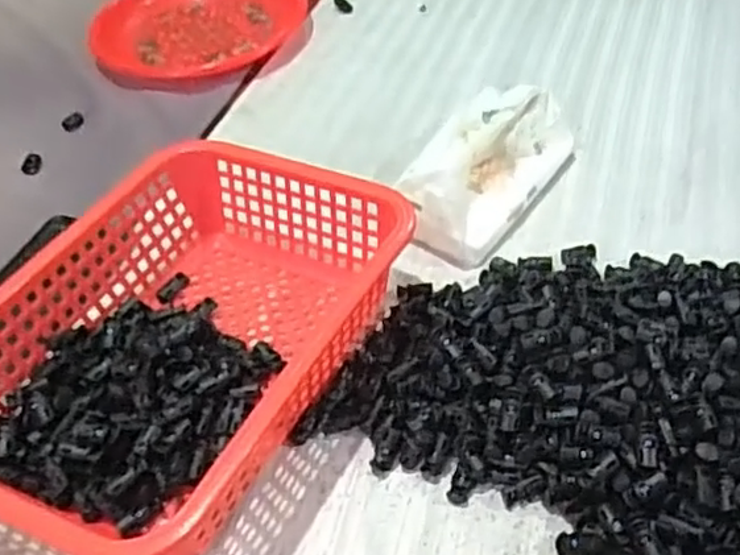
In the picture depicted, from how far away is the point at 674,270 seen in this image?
0.54 m

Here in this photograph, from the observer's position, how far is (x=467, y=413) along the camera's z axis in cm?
47.8

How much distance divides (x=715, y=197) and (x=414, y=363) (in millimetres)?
295

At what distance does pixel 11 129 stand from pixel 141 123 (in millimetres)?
119

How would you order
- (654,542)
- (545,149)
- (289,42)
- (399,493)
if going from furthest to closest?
(289,42) > (545,149) > (399,493) > (654,542)

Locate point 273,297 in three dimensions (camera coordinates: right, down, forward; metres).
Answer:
(-0.070, 0.015, 0.596)

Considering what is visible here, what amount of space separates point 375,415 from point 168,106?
0.43m

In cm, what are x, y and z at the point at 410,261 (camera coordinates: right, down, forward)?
(3.3, -1.2, 60.0)

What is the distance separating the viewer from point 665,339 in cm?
47.6

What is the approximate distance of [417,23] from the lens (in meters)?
0.85

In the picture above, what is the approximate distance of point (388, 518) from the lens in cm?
46.1

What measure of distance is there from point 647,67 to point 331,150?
1.043 feet

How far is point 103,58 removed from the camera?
33.38 inches

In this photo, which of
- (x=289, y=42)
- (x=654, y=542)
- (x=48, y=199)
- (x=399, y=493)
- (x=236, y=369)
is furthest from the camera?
(x=289, y=42)

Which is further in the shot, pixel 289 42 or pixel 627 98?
pixel 289 42

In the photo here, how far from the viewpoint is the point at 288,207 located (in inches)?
23.46

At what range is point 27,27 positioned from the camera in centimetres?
91.9

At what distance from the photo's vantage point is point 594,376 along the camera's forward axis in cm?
46.1

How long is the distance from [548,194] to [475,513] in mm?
297

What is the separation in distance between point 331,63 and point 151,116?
184 millimetres

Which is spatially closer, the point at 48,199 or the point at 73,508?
the point at 73,508

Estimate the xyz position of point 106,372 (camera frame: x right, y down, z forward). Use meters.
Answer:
(-0.170, 0.063, 0.533)

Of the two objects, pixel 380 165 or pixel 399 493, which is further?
pixel 380 165
